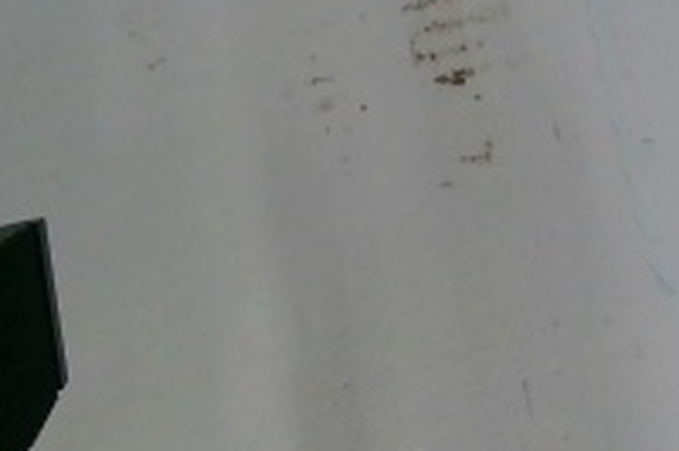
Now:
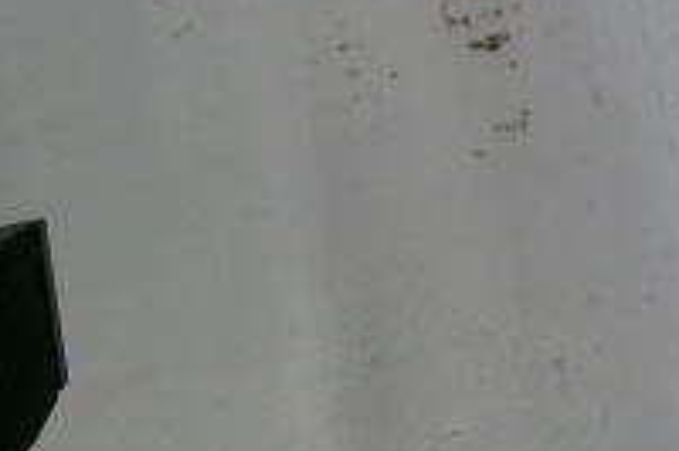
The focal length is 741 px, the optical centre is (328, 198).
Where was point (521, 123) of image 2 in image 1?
[485, 154]
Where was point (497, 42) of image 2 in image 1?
[462, 76]
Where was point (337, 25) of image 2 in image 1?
[309, 59]
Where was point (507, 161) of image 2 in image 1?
[473, 191]
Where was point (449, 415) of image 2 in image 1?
[420, 438]
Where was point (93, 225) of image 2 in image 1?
[67, 256]
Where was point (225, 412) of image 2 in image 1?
[201, 440]
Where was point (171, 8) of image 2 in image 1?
[145, 41]
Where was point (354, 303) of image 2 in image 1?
[327, 330]
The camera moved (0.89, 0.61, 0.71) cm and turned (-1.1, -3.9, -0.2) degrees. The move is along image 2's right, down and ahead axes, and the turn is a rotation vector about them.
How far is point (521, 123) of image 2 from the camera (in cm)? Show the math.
Match in image 1: (485, 154)
Lens distortion: small
With the camera's turn undone = (485, 154) rotated by (1.1, 3.9, 0.2) degrees = (539, 139)
Disparity in x = 539 - 521 = 18 px
Pixels from centre = 539 - 328 = 211 px
Depth = (focal length * move right - pixels from centre * move ahead) / disparity = (741 * 0.89 - 211 * 0.71) / 18 = (659.49 - 149.81) / 18 = 509.68 / 18 = 28.3 cm
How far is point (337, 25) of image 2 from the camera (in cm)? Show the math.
Match in image 1: (309, 59)
Lens distortion: small
With the camera's turn undone = (309, 59) rotated by (1.1, 3.9, 0.2) degrees = (360, 44)
Disparity in x = 360 - 337 = 23 px
Pixels from centre = 360 - 328 = 32 px
Depth = (focal length * move right - pixels from centre * move ahead) / disparity = (741 * 0.89 - 32 * 0.71) / 23 = (659.49 - 22.72) / 23 = 636.77 / 23 = 27.7 cm
